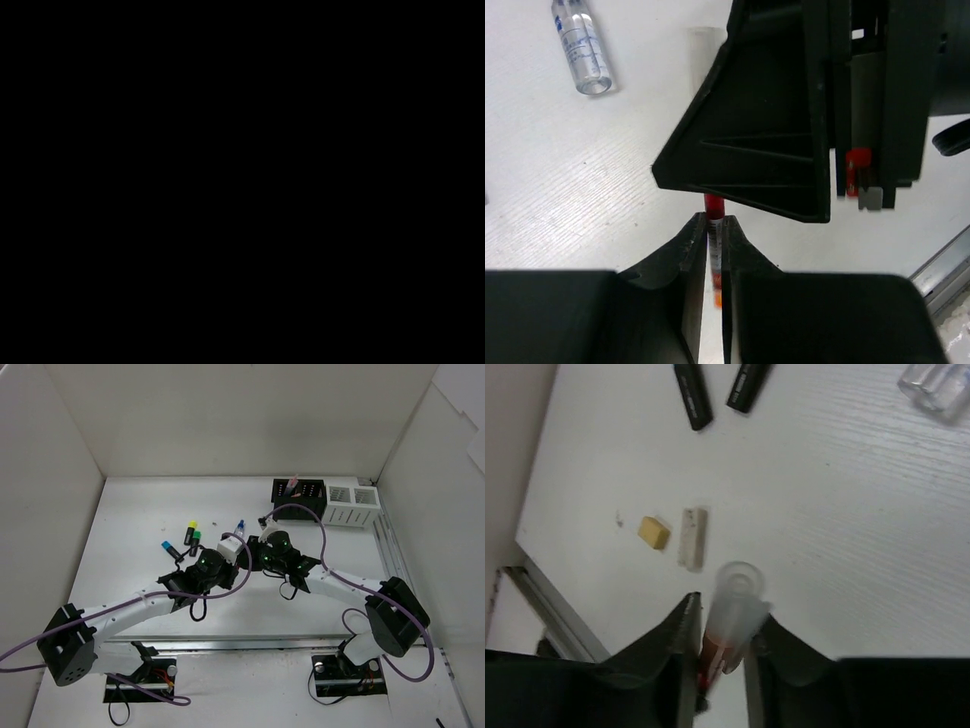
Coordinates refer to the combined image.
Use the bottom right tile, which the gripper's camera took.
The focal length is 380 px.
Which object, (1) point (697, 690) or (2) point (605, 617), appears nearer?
(1) point (697, 690)

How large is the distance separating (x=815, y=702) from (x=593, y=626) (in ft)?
1.485

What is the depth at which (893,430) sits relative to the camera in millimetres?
241

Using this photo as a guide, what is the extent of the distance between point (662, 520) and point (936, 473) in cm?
24.8

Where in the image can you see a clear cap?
(739, 592)

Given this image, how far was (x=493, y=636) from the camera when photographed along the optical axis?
0.661 m

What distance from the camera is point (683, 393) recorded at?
358 mm

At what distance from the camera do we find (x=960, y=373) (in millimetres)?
202

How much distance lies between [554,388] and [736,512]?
1.456 feet

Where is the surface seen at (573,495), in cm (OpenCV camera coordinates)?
(-21.2, -7.0, 51.4)

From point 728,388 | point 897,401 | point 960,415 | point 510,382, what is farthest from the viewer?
point 510,382

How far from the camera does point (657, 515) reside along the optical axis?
389 millimetres

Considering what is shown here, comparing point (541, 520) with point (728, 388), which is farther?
point (541, 520)

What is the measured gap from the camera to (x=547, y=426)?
0.590m

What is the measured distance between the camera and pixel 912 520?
23.0 cm

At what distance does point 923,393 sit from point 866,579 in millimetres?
114

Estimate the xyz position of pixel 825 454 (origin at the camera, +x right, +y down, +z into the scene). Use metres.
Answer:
(0.070, -0.066, 0.271)

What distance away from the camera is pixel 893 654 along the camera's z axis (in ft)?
0.753
